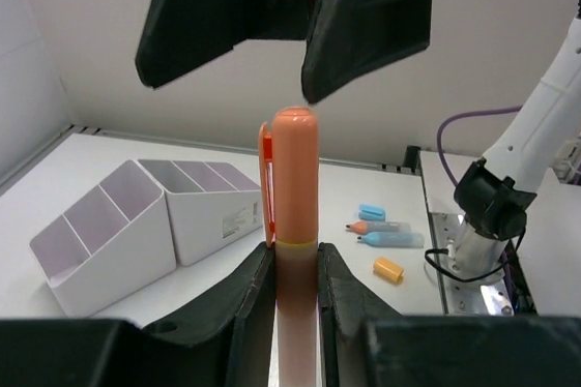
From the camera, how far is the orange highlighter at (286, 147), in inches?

Approx. 4.6 in

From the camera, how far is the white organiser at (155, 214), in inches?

Approx. 18.8 in

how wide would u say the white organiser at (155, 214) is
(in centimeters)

Approx. 15.1 cm

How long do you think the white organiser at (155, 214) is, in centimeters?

Approx. 28.6 cm

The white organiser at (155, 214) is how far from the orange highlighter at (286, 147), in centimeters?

Approx. 40.2 cm

